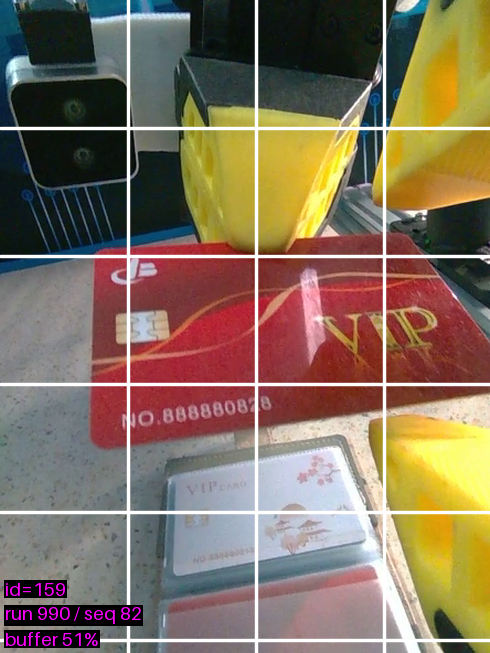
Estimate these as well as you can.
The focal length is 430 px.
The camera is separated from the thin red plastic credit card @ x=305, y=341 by 9 centimetres.
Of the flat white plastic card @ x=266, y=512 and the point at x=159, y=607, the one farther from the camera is the flat white plastic card @ x=266, y=512.
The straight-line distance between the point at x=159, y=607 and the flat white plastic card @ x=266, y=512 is 6 centimetres.
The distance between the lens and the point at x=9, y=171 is 65 centimetres.
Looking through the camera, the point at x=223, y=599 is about 17 centimetres away.
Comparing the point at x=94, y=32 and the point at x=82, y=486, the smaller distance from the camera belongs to the point at x=94, y=32.
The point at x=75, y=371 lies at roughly 36 centimetres from the camera.
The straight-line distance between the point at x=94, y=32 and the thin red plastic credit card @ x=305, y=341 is 14 centimetres.
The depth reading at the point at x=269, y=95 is 12 centimetres.
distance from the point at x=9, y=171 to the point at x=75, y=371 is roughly 45 centimetres
